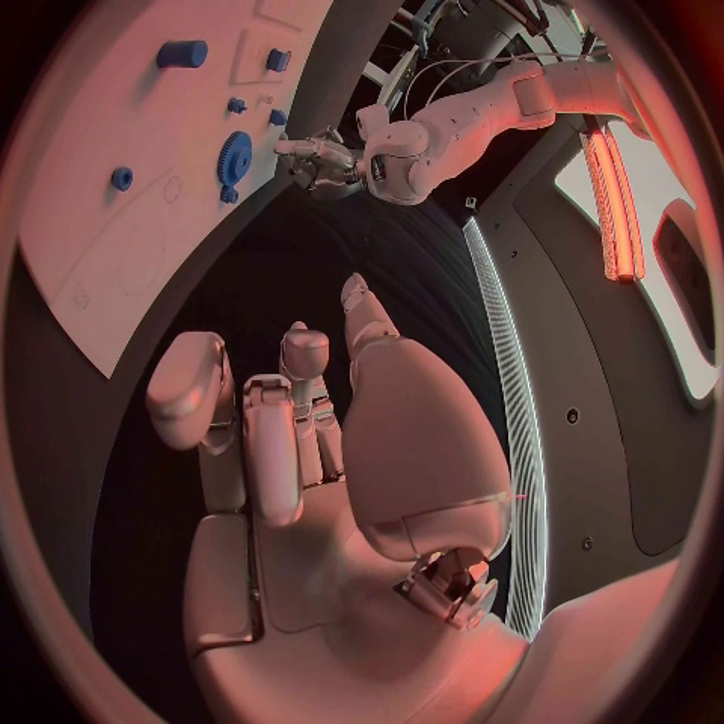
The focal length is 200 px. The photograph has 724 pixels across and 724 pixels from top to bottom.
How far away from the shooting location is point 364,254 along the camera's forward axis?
40.82 inches

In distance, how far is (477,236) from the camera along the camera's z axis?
2415 mm

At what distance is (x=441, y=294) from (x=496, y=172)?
8.509 ft

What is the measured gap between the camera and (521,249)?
161.8cm

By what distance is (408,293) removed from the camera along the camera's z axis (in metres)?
1.118

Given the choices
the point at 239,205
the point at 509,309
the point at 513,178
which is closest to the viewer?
the point at 239,205

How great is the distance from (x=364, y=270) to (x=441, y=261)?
3.304 ft

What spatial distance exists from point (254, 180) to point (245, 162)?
86 mm

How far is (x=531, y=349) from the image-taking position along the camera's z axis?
4.103 feet

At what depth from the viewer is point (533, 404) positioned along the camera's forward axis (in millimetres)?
1085

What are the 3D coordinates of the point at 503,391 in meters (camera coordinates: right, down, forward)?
(1.145, 0.181, 1.344)

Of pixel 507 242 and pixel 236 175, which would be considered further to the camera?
pixel 507 242

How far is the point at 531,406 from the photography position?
42.81 inches

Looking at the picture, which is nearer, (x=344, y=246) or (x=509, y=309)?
(x=344, y=246)

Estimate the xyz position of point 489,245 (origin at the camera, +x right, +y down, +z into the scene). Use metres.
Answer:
(1.724, -1.218, 2.143)

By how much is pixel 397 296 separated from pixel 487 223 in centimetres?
243.0

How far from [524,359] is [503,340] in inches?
10.66

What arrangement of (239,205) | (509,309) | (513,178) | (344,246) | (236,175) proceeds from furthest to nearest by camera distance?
(513,178) → (509,309) → (344,246) → (239,205) → (236,175)

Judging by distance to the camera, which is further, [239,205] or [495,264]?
[495,264]

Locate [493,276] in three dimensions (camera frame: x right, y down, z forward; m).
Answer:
(1.527, -0.762, 1.884)

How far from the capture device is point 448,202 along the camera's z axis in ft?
8.415

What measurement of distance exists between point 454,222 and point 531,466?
284.0 cm

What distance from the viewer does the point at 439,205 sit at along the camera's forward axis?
2544 millimetres
